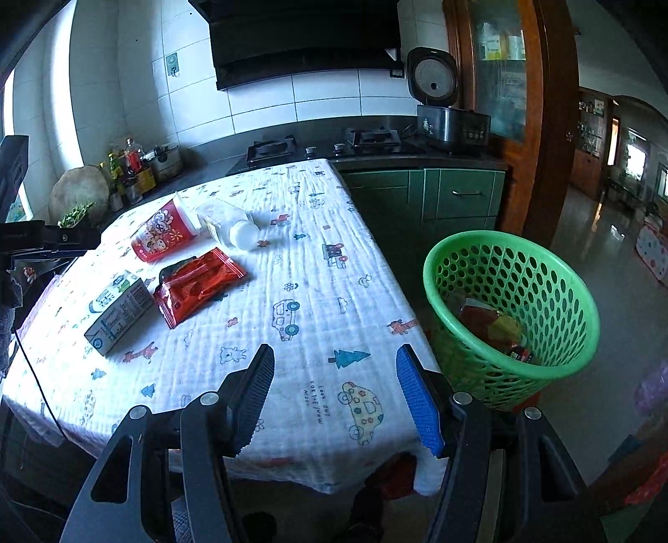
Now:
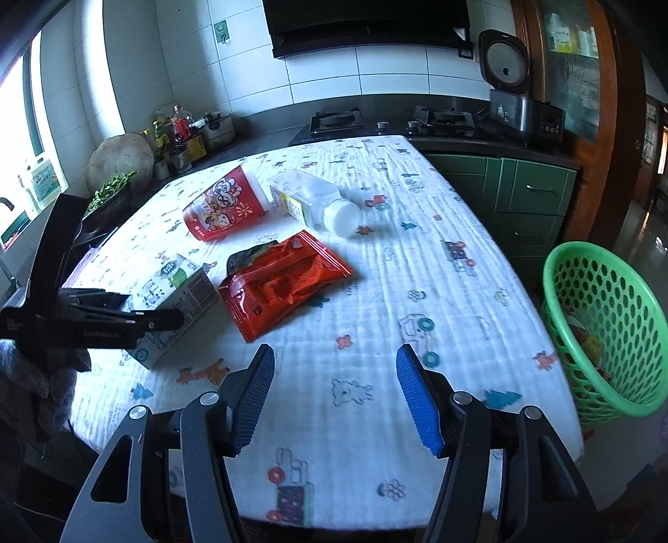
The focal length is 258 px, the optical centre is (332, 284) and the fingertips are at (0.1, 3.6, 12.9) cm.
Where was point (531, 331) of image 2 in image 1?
[389, 305]
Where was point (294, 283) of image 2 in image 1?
[204, 285]
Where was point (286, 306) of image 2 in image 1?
[196, 301]
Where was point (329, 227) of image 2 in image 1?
[234, 243]
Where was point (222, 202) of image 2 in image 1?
[159, 230]
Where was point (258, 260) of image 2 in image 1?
[180, 271]
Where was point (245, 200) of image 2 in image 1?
[176, 227]
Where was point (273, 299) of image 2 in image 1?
[188, 297]
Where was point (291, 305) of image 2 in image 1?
[200, 300]
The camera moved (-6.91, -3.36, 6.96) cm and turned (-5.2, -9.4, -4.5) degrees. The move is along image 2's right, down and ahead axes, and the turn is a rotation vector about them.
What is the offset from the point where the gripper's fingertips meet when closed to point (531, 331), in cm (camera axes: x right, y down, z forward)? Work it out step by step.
Same point in image 1: (389, 305)
Lens distortion: too large to triangulate
Depth by eye ≈ 15.9 cm
Right of the camera ≈ 16.0 cm
Down from the camera ≈ 3.7 cm
Offset = (right, down, depth) - fingertips = (16.0, 3.7, 15.9) - (0.1, 3.6, 12.9) = (15.9, 0.1, 3.0) cm
Would the fingertips close on that exact spot? no
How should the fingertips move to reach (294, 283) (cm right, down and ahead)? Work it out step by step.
Same point in image 1: (204, 285)
Lens distortion: too large to triangulate
Depth by eye ≈ 22.7 cm
Right of the camera = (x - centre x) · depth / focal length = (294 - 332) · 22.7 / 258 = -3.3 cm
Down from the camera = (y - centre y) · depth / focal length = (283 - 284) · 22.7 / 258 = -0.1 cm
Offset = (right, down, depth) - fingertips = (-3.3, -0.1, 22.7) - (0.1, 3.6, 12.9) = (-3.4, -3.7, 9.8) cm
Would the fingertips close on that exact spot? no
